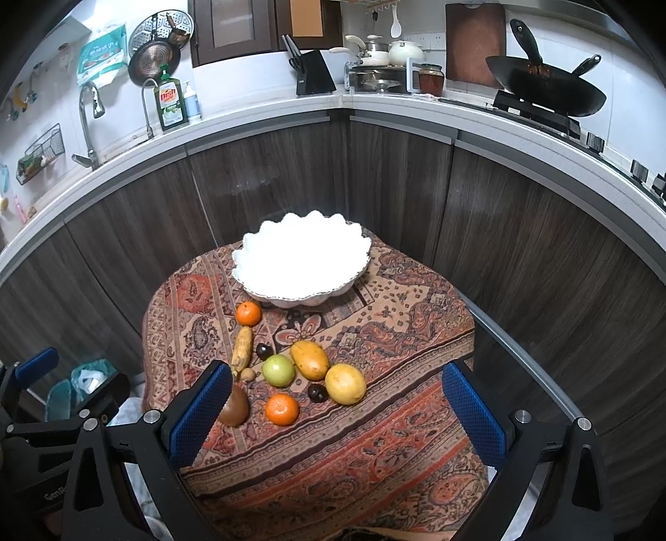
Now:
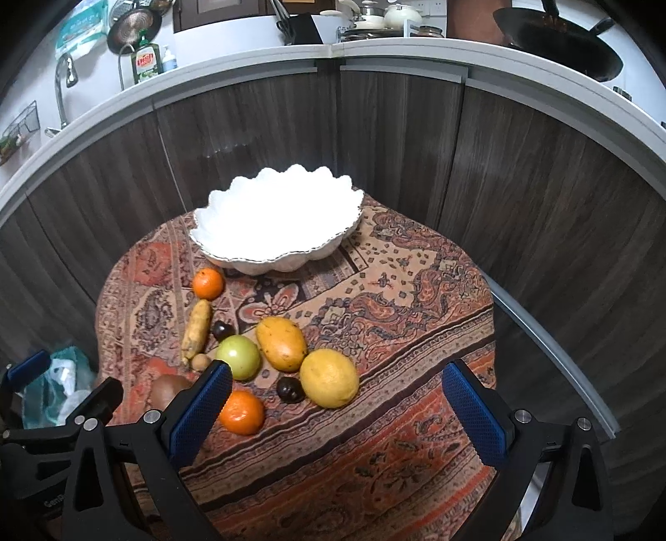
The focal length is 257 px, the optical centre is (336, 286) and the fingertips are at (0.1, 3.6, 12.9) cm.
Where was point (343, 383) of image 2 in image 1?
[355, 386]
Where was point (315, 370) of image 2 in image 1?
[336, 378]
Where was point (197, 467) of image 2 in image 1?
[245, 451]
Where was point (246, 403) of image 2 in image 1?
[287, 402]
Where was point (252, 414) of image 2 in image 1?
[291, 409]
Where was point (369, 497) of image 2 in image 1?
[372, 470]
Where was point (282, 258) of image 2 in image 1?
[310, 297]
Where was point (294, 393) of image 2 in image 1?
[321, 394]
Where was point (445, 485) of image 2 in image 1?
[425, 459]
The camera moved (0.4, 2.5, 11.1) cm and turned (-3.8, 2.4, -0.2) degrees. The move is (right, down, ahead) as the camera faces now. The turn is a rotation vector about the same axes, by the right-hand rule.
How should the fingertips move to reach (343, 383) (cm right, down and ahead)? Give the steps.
Same point in image 1: (355, 386)
Lens distortion: too large to triangulate
Depth ≈ 21.7 cm
Right of the camera ≈ 0.6 cm
Down from the camera ≈ 8.6 cm
Offset = (right, down, depth) - fingertips = (0.6, 8.6, 21.7) - (0.1, 3.6, 12.9) = (0.5, 5.0, 8.8) cm
Would closing now pinch that exact spot? no
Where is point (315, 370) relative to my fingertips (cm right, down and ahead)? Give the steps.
Same point in image 1: (336, 378)
Lens distortion: too large to triangulate
Depth ≈ 22.4 cm
Right of the camera ≈ -1.9 cm
Down from the camera ≈ 7.7 cm
Offset = (right, down, depth) - fingertips = (-1.9, 7.7, 22.4) - (0.1, 3.6, 12.9) = (-2.0, 4.1, 9.5) cm
Would closing now pinch that exact spot? no
